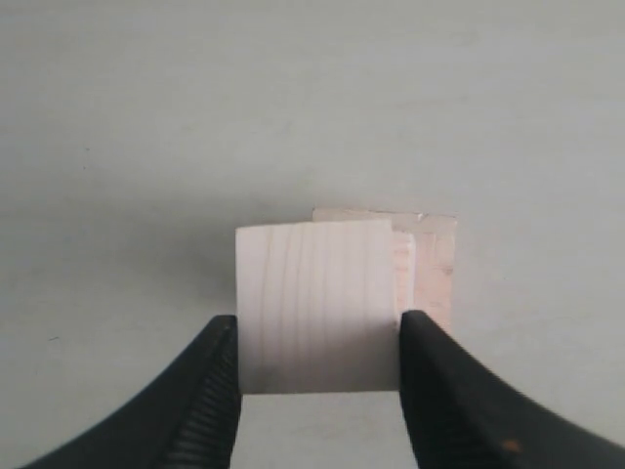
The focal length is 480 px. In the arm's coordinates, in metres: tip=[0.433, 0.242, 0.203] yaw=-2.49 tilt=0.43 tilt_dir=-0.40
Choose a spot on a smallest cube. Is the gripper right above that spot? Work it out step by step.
Smallest cube: at (312, 283)
Spot straight below the gripper: (317, 350)
Offset right in the picture ≈ 0.000 m
Offset up in the picture ≈ 0.016 m
Picture right, in the arm's axes = (cos(yaw), sin(yaw)) = (cos(-2.49), sin(-2.49)) = (-0.795, -0.606)
Picture up, in the arm's axes = (-sin(yaw), cos(yaw)) = (0.606, -0.795)
Move = offset right * picture right + offset up * picture up = 0.000 * (-0.795, -0.606) + 0.016 * (0.606, -0.795) = (0.010, -0.013) m
Target = tip + move = (0.433, 0.242) + (0.010, -0.013) = (0.443, 0.229) m
Distance to move = sqrt(0.010^2 + (-0.013)^2) = 0.016 m
Lined up (within 0.02 m)? 0.016 < 0.02, so yes
